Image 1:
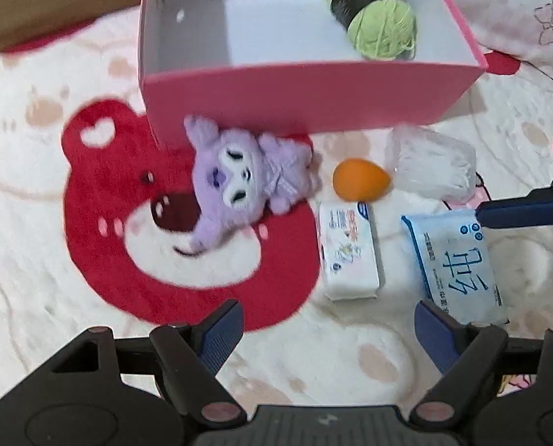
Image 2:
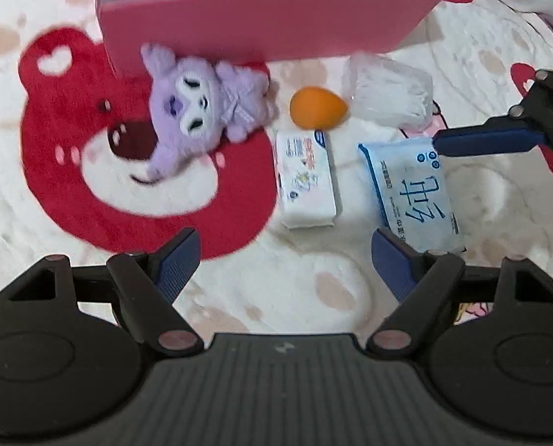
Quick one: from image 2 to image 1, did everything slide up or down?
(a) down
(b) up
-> (a)
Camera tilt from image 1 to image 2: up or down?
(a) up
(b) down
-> (b)
